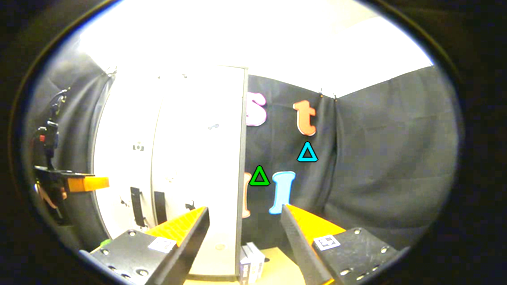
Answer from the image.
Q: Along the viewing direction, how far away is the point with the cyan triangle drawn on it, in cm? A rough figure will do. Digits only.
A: 88
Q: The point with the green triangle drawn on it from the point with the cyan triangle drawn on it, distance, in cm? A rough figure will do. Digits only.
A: 36
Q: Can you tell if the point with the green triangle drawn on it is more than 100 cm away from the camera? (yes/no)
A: No
